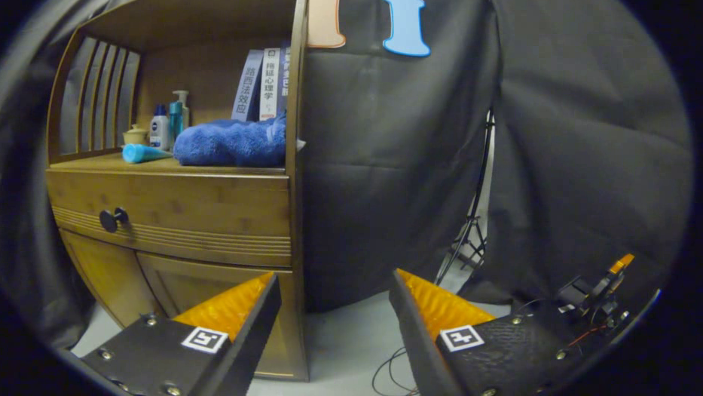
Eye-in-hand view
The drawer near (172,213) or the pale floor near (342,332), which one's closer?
drawer

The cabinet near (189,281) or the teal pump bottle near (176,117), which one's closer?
cabinet

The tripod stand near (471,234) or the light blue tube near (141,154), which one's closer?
light blue tube

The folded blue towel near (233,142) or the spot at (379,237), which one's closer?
folded blue towel near (233,142)

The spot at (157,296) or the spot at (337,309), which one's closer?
spot at (157,296)

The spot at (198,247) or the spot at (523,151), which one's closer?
spot at (198,247)

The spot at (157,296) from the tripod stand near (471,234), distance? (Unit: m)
1.263

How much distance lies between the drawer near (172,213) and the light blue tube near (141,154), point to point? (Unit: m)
0.135

